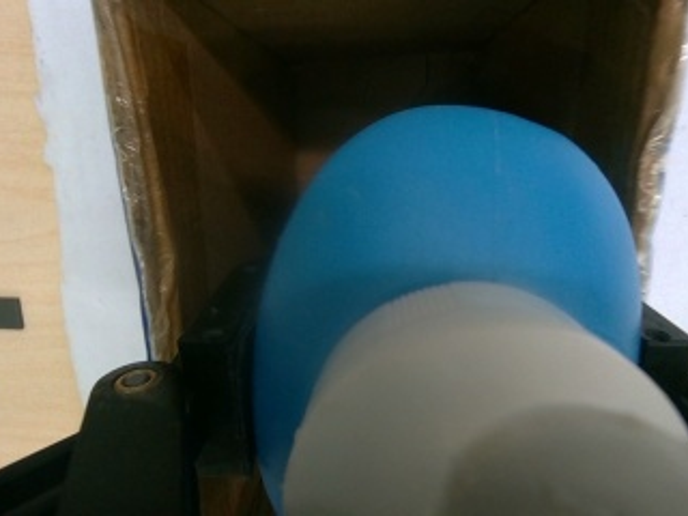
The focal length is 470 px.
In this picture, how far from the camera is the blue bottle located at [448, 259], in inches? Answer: 3 in
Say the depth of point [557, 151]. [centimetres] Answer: 8 cm
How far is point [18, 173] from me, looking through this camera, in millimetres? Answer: 280 mm
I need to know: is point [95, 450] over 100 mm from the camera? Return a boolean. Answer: false
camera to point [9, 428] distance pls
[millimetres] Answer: 325 mm
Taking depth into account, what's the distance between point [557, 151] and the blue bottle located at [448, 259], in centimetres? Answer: 3 cm
